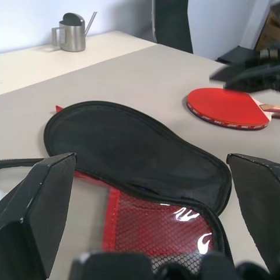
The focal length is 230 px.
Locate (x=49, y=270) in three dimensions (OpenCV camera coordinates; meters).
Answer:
(-0.028, 0.040, 0.069)

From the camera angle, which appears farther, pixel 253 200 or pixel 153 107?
pixel 153 107

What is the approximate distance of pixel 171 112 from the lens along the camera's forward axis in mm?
444

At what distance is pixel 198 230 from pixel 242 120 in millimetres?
270

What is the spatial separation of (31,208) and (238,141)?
38.2cm

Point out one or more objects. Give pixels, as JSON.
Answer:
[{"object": "paddle", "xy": [222, 106]}]

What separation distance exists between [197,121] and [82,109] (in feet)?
0.69

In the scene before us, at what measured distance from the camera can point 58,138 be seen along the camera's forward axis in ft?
1.07

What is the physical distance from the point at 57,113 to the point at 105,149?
0.390ft

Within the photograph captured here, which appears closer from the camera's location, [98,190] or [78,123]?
[98,190]

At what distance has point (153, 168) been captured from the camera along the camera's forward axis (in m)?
0.30

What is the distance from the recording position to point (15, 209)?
5.9 centimetres

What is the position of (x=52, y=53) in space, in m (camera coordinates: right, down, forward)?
(-0.249, -0.248, 0.649)

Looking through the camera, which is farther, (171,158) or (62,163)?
(171,158)

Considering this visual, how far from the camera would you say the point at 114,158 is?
0.31m

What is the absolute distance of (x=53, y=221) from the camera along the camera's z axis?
73mm

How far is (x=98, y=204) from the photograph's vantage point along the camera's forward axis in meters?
0.26

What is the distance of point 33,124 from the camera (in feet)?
1.19
